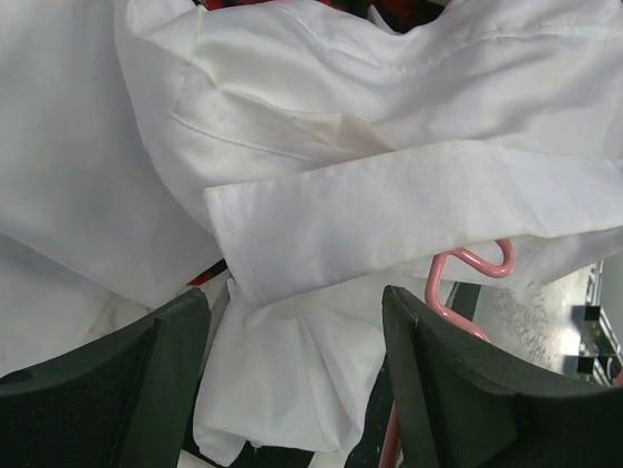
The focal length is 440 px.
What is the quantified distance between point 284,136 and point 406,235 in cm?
6.7

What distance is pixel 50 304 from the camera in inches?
8.54

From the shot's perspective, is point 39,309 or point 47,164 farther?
point 39,309

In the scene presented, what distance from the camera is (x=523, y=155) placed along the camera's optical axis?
0.633 feet

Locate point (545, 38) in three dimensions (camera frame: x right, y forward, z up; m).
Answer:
(0.133, 0.245, 0.111)

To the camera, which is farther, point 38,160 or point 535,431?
point 38,160

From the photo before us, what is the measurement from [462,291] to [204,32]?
0.43 meters

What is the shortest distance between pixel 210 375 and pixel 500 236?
175mm

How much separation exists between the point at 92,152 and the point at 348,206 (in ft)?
0.39

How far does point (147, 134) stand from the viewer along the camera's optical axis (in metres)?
0.18

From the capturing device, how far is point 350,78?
212 millimetres

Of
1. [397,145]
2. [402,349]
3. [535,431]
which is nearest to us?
[535,431]

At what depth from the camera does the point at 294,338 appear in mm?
282

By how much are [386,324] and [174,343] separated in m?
0.07

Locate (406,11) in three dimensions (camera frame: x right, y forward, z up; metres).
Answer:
(0.079, 0.361, 0.184)

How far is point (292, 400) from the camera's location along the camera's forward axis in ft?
0.88

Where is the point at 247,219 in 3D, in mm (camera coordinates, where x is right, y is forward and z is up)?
(-24, 167, 6)

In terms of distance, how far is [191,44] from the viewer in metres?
0.17

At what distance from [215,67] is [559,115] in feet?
0.56

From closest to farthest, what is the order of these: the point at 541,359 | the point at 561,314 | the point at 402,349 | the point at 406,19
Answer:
the point at 402,349, the point at 406,19, the point at 541,359, the point at 561,314

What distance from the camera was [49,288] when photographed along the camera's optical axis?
21.7cm

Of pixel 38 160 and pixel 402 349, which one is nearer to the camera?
pixel 402 349

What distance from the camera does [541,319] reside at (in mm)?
669
